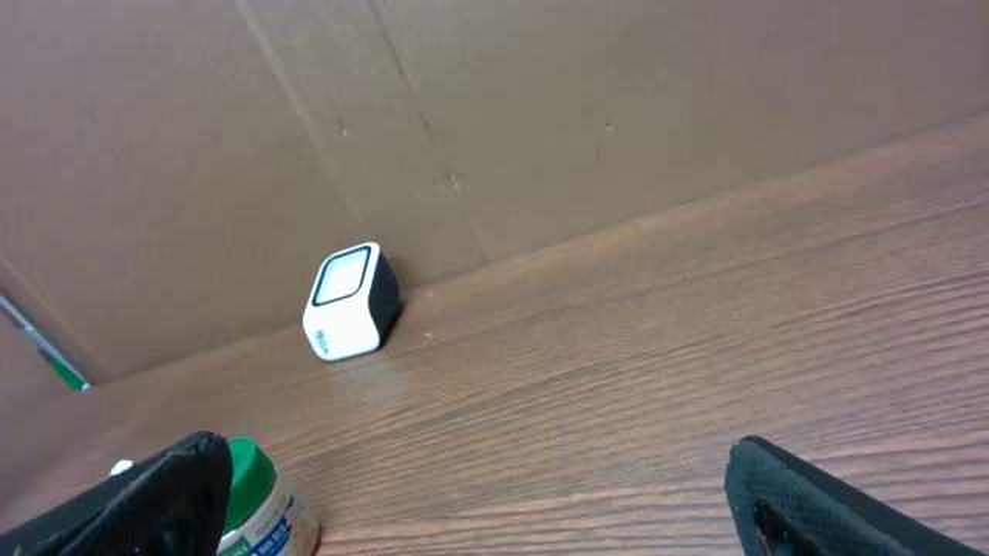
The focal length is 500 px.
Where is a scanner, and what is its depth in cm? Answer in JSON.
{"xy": [348, 301], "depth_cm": 56.2}
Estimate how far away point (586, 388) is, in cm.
37.9
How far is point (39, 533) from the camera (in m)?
0.059
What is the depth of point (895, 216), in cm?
41.1
